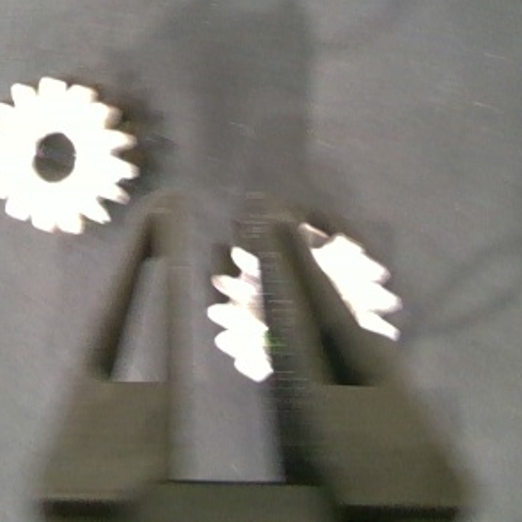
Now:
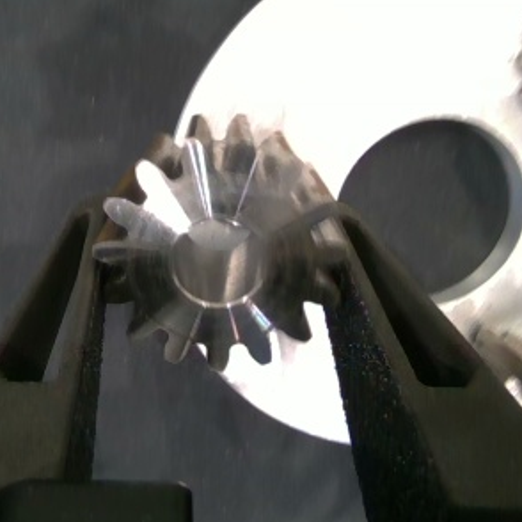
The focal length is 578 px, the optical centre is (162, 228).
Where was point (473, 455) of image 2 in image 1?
on the gripper
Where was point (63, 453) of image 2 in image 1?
on the gripper
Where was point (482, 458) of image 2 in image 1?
on the gripper
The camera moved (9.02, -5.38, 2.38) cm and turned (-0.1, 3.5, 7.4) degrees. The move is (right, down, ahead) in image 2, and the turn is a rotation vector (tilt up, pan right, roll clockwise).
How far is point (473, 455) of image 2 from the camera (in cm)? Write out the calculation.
Match in image 1: it moves with the camera, so can't triangulate
Estimated depth ≈ 6.8 cm
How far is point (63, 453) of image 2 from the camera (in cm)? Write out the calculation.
Match in image 1: it moves with the camera, so can't triangulate
Estimated depth ≈ 6.8 cm
